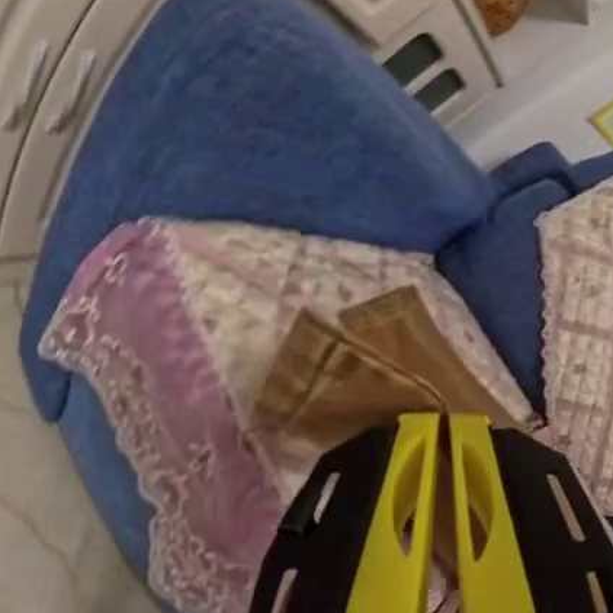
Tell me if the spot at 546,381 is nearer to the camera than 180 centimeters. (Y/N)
Y

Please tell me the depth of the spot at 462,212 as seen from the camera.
The spot at 462,212 sits about 119.6 centimeters away.

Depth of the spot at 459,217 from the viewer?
121.9 centimeters, roughly.

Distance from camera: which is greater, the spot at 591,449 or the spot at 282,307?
The spot at 591,449 lies farther out.

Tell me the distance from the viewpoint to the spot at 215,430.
About 49.2 centimeters from the camera.

